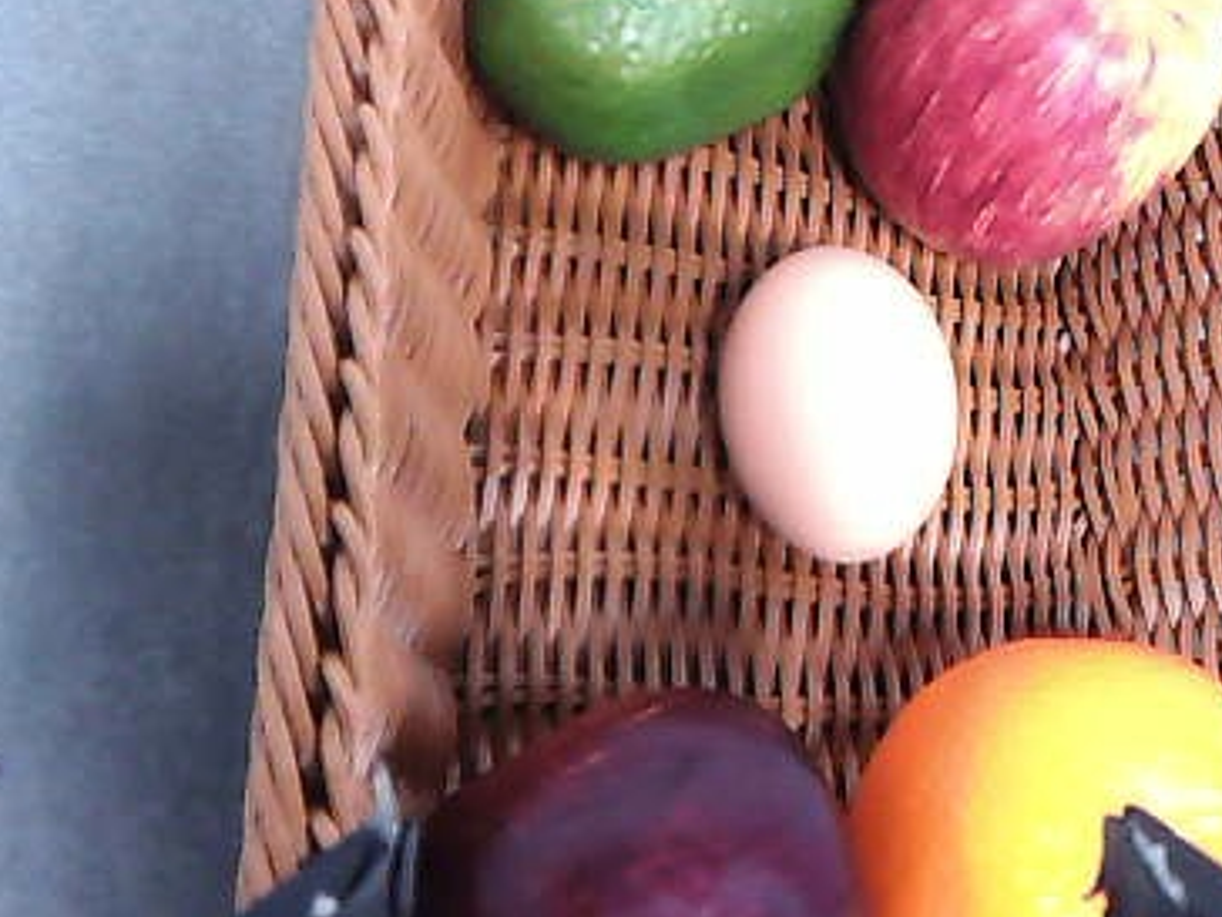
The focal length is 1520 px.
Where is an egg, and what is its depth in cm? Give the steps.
Position in the image: (837, 361)
Edges: (839, 250), (839, 559)
Span in pixels = 559 - 250 = 309 px
True span ≈ 5.8 cm
Depth = focal length * true span / span in pixels = 1520 * 5.8 / 309 = 28.5 cm
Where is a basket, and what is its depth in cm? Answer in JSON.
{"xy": [515, 542], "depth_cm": 27.4}
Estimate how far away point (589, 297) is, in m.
0.294
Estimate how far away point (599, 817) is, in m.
0.204
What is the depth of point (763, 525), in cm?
29.1
